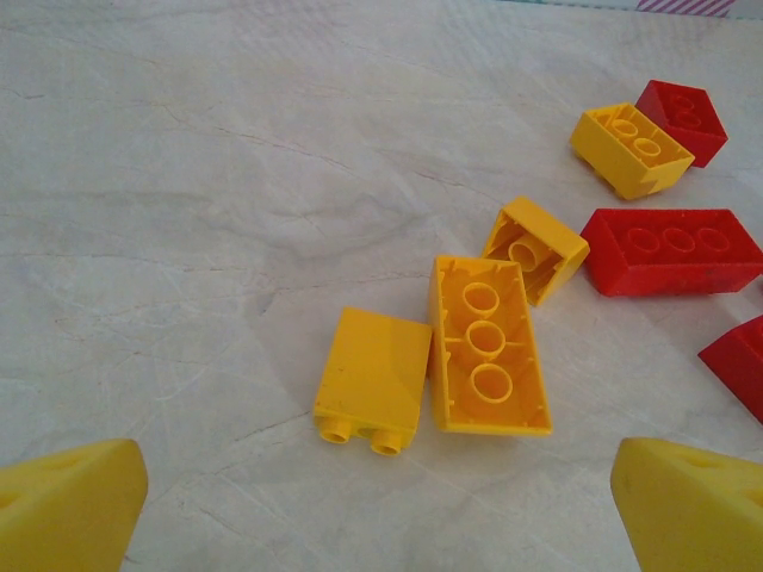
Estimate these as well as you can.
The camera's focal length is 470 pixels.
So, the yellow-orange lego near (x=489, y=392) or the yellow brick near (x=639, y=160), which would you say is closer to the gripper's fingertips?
the yellow-orange lego
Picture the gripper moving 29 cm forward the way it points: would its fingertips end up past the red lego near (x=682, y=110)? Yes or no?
yes
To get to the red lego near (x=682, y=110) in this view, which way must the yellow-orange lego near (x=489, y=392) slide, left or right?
right
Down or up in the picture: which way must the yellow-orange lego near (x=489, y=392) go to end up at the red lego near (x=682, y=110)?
up
